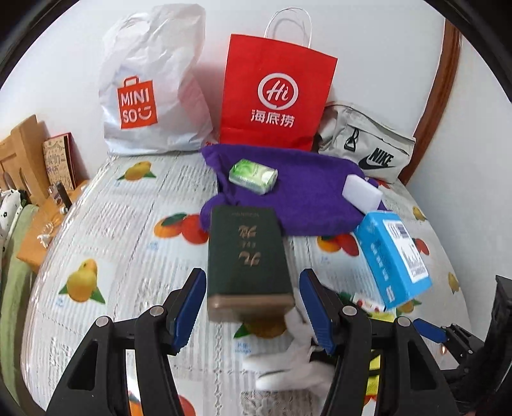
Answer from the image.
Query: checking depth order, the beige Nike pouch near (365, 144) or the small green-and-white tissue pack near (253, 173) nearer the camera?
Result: the small green-and-white tissue pack
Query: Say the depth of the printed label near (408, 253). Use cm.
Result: About 23.3 cm.
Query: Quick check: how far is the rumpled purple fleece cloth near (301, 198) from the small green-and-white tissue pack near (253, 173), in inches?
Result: ~3.9 in
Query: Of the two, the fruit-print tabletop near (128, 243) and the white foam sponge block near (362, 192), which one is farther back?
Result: The white foam sponge block is more distant.
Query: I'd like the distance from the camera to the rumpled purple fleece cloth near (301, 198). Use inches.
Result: The camera is 13.8 in from the rumpled purple fleece cloth near (301, 198).
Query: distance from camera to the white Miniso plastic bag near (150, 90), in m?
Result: Approximately 0.247 m.
